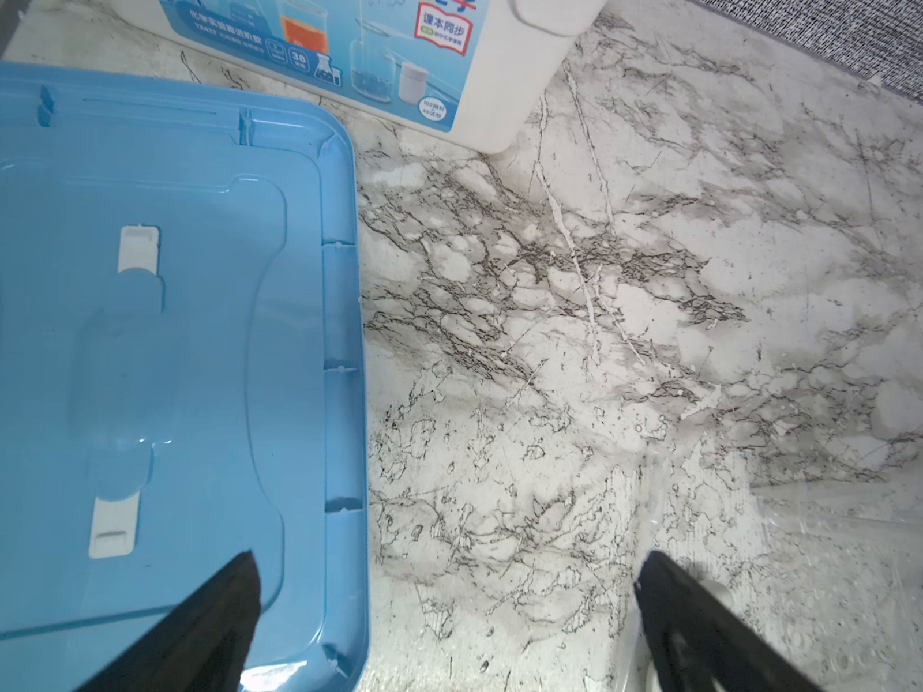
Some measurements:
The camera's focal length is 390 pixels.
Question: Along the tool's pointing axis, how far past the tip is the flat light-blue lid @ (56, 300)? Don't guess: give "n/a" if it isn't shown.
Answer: 13.8 centimeters

